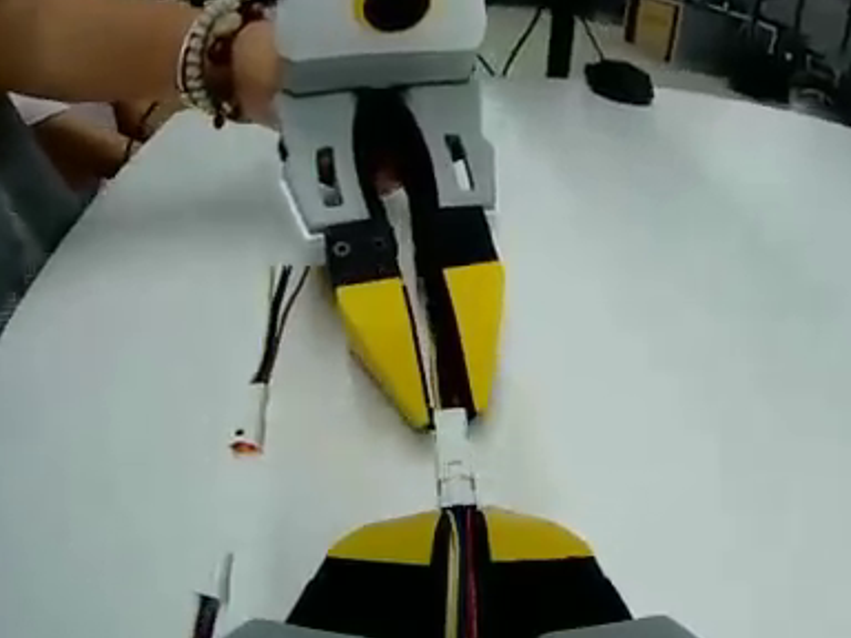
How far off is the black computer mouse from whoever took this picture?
42.8 cm
